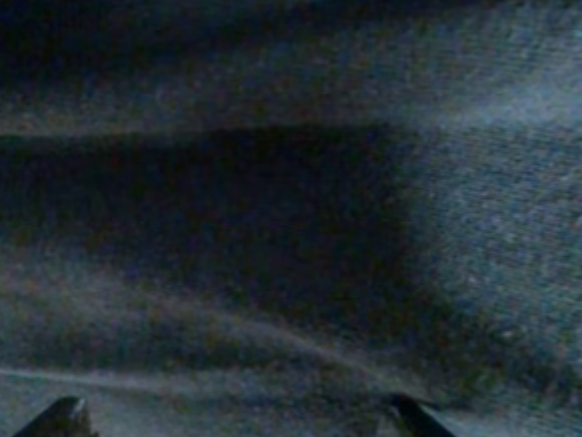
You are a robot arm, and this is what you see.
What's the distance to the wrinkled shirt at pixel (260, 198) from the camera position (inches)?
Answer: around 3.7in
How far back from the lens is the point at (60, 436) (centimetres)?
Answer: around 7.8cm
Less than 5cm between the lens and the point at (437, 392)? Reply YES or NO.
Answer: NO
